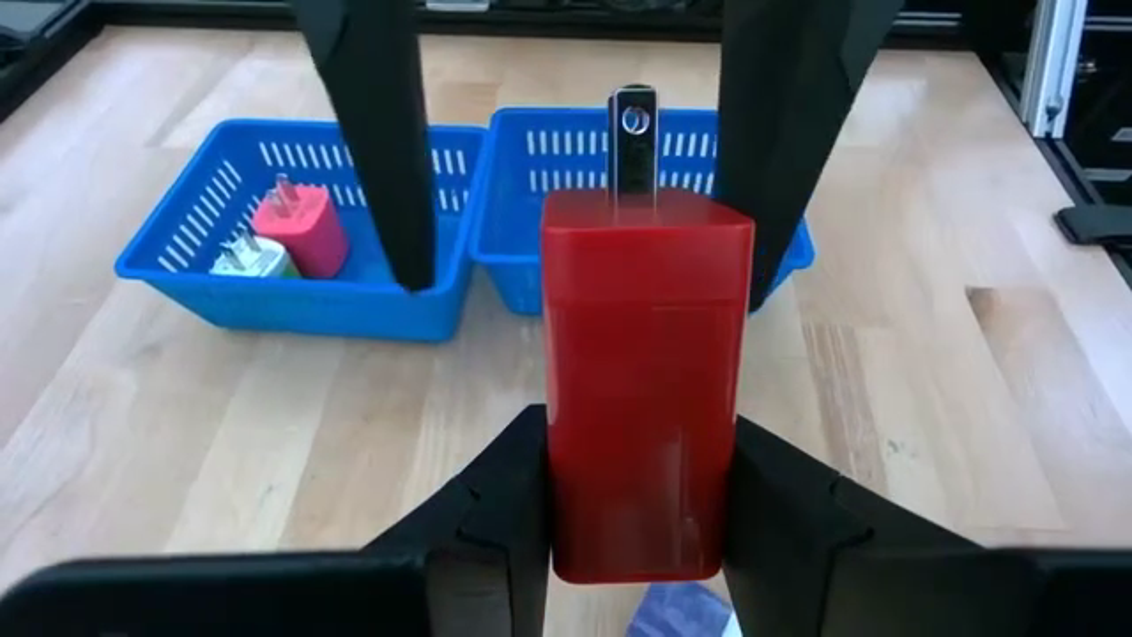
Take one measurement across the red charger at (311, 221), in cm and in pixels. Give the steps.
True span: about 3.3 cm
Edges: (287, 248), (331, 200)
Span in the image = sqrt((331 - 287)^2 + (248 - 200)^2) = 65 px
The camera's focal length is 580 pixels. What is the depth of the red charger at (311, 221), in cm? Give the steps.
Depth = focal length * true span / span in the image = 580 * 3.3 / 65 = 29.4 cm
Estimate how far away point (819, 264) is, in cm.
32.0
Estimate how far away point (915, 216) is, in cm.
34.2
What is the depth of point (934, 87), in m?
0.422
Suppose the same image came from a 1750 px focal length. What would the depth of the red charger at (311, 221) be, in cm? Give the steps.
Depth = focal length * true span / span in the image = 1750 * 3.3 / 65 = 88.8 cm
